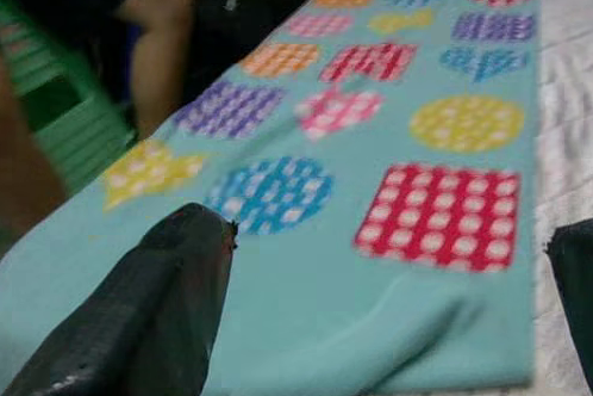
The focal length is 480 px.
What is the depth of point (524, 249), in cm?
39.7
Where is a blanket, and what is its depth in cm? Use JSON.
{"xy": [367, 289], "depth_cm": 37.1}
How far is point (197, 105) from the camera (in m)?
0.664
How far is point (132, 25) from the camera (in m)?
0.972
